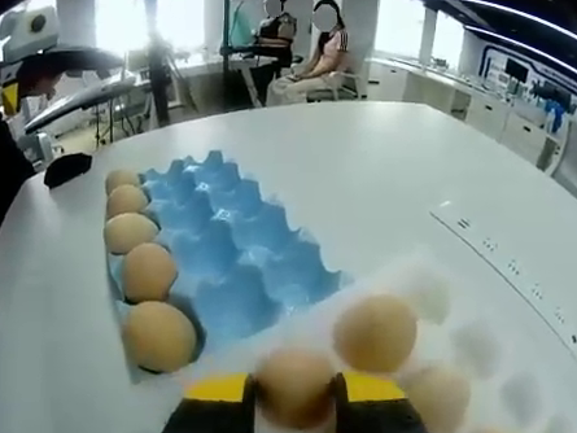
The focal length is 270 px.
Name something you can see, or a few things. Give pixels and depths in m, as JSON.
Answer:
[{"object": "white tray", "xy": [485, 346], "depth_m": 0.124}, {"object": "brown egg", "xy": [293, 381], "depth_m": 0.095}, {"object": "blue egg tray", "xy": [232, 249], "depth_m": 0.188}]

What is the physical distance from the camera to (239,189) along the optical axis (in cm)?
25.3

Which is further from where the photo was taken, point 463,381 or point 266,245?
point 266,245

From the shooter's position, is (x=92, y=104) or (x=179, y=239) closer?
(x=179, y=239)

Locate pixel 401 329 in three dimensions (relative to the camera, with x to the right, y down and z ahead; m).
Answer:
(0.055, 0.055, 0.117)

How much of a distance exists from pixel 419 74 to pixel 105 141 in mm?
3406

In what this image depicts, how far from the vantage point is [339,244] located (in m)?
0.240

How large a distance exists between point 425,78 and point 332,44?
145.9 centimetres

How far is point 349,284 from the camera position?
6.47 inches

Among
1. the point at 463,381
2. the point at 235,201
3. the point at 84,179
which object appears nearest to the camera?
the point at 463,381

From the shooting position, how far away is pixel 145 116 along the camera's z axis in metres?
1.697

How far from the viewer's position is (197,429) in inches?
2.15

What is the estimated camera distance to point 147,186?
242mm

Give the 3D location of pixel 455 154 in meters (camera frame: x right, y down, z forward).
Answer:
(0.324, -0.129, 0.454)

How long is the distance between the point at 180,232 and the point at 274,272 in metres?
0.076

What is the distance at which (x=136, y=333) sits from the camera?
113 millimetres

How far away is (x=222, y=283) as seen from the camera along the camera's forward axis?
0.553 feet

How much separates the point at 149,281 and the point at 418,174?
0.362 meters
